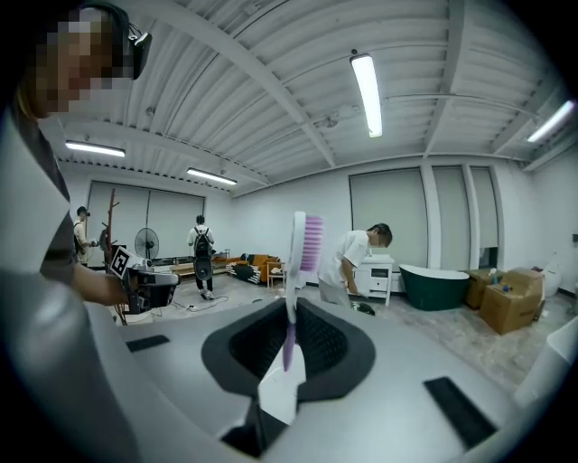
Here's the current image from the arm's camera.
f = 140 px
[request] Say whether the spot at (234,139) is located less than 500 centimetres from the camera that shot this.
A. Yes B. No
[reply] A.
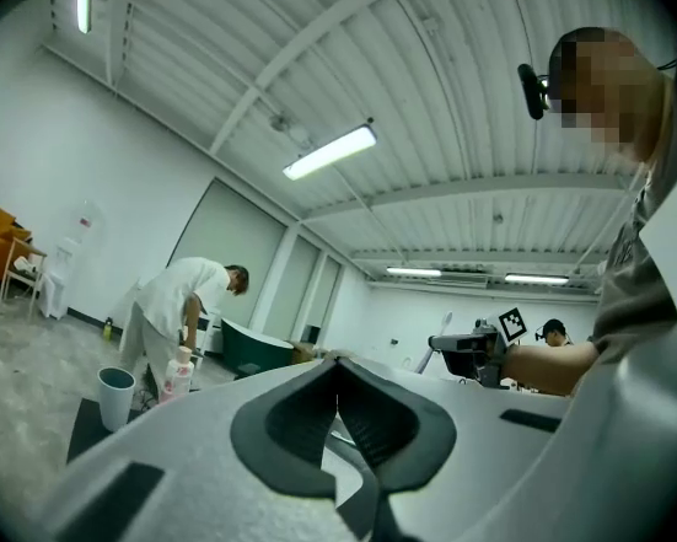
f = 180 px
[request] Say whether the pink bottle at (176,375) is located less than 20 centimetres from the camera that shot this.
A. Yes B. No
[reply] B.
